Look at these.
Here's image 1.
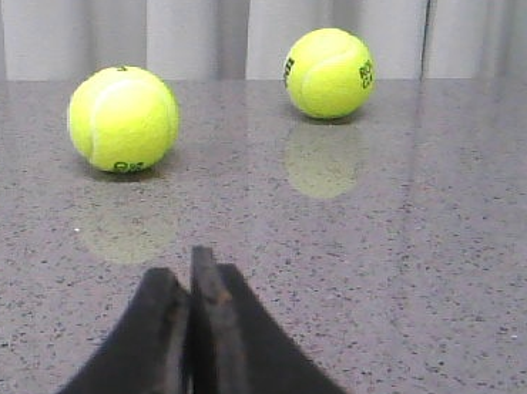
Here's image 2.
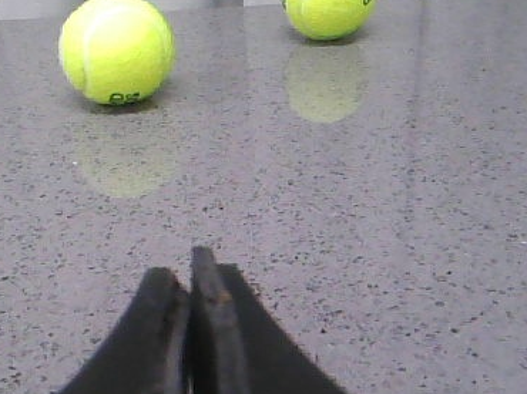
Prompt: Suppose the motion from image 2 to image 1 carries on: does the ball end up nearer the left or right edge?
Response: right

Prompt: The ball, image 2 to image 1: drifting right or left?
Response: right

